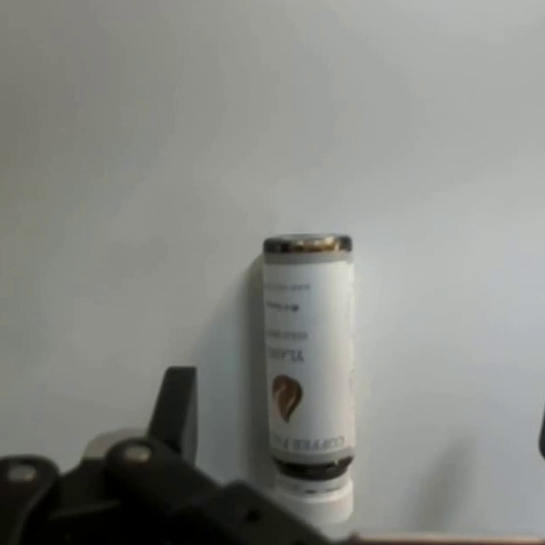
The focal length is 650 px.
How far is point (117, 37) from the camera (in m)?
0.168
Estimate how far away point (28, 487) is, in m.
0.104
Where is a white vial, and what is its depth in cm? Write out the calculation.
Location: (306, 268)
Edges: (266, 380), (352, 379)
Size in the image = sqrt((352 - 266)^2 + (380 - 379)^2) = 86 px
True size ≈ 2.2 cm
Distance from the camera = focal length * true size / size in the image = 650 * 2.2 / 86 = 16.6 cm
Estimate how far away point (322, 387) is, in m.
0.165
